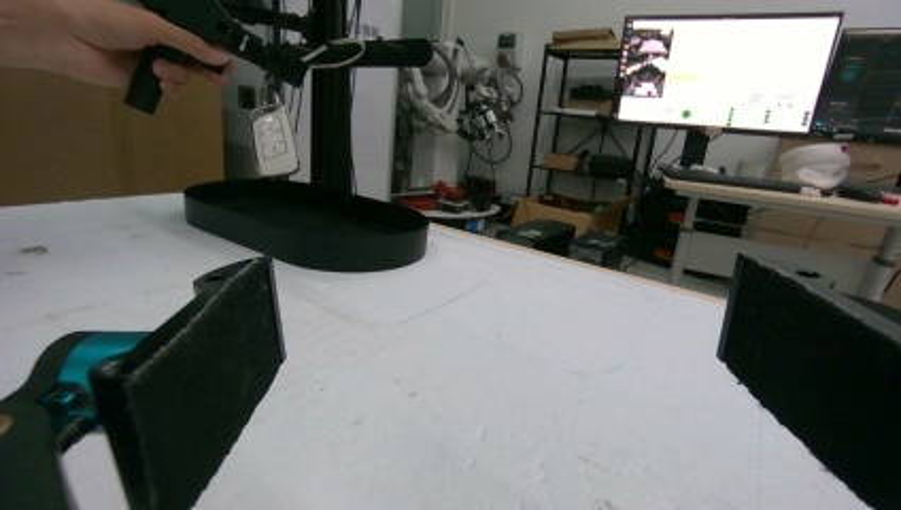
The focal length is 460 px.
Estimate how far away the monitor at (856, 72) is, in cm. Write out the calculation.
True size ~ 32.0 cm
Endpoints: (856, 28), (856, 139)
Apparent size = 139 - 28 = 111 px
Depth = focal length * true size / apparent size = 460 * 32.0 / 111 = 132.6 cm
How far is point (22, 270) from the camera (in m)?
0.333
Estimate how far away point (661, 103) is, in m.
1.592
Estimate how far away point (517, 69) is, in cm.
342.7
